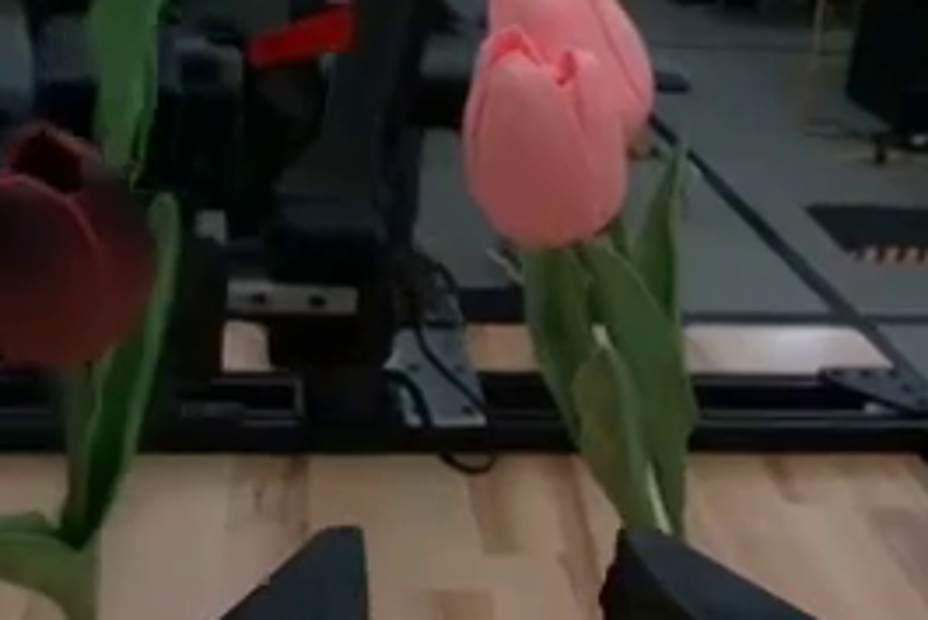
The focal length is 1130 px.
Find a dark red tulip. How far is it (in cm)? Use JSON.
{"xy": [57, 250], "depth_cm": 18.1}
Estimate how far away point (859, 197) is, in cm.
372.9
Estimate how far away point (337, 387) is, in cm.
69.7
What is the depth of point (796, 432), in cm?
70.0
